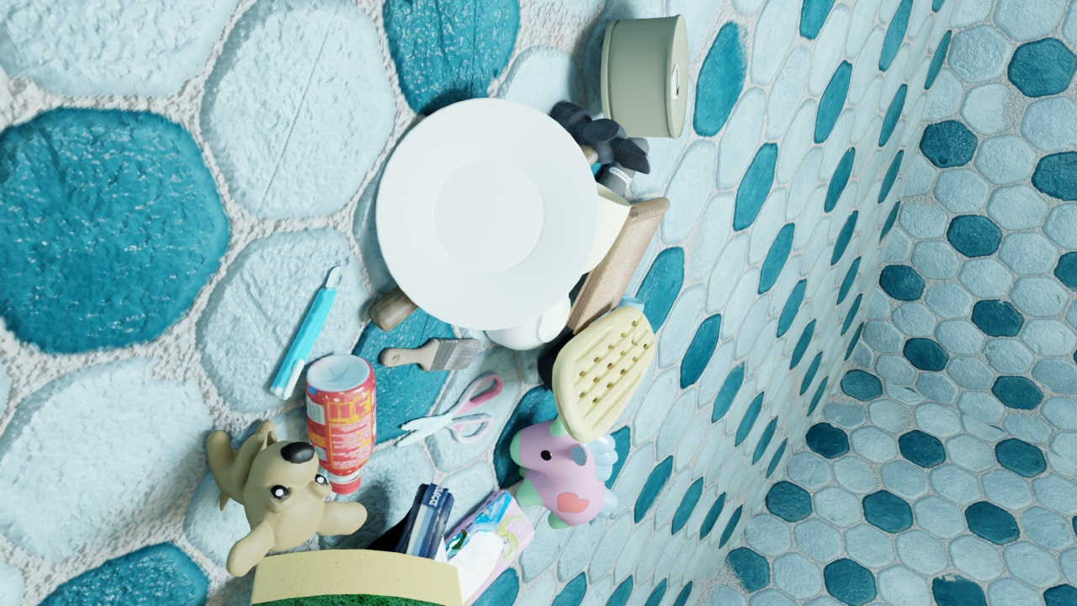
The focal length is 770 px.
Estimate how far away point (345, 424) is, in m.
0.68
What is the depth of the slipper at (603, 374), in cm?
95.7
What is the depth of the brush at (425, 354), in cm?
81.8
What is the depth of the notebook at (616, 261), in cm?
99.3
